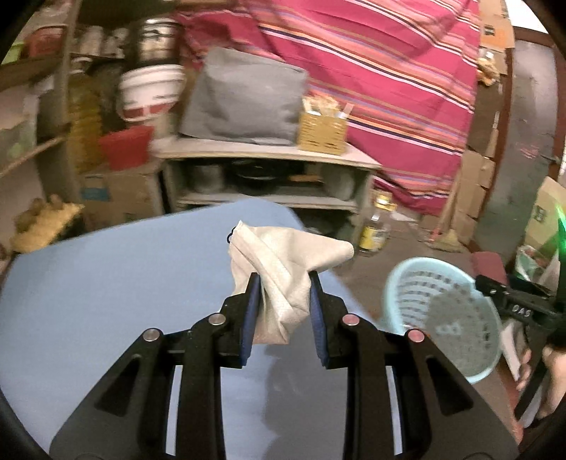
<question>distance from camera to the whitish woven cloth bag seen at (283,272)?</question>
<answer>118 mm</answer>
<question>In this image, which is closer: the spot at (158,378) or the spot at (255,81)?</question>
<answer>The spot at (158,378)</answer>
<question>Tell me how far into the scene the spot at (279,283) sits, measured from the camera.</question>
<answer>114 mm</answer>
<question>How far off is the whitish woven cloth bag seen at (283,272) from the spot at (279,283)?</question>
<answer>7 mm</answer>
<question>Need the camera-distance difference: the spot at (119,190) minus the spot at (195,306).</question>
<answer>299 mm</answer>
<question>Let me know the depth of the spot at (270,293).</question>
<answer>111 mm</answer>
